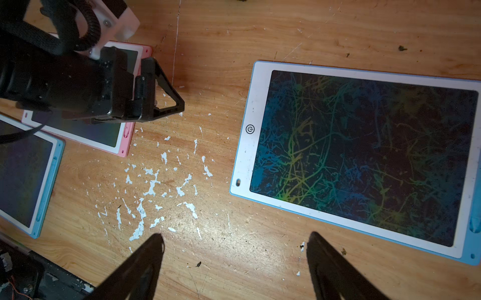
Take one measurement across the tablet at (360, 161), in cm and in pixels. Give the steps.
Real size ≈ 18.8 cm
Endpoints: (354, 229), (369, 71)
Size in the image = √((369 - 354)² + (229 - 71)²) = 159 px
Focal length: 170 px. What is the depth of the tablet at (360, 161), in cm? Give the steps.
Depth = focal length · real size / size in the image = 170 · 18.8 / 159 = 20.1 cm
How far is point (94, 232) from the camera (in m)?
0.307
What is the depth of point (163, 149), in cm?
28.3
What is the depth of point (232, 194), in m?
0.248
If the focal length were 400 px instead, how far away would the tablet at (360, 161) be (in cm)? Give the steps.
Depth = focal length · real size / size in the image = 400 · 18.8 / 159 = 47.3 cm
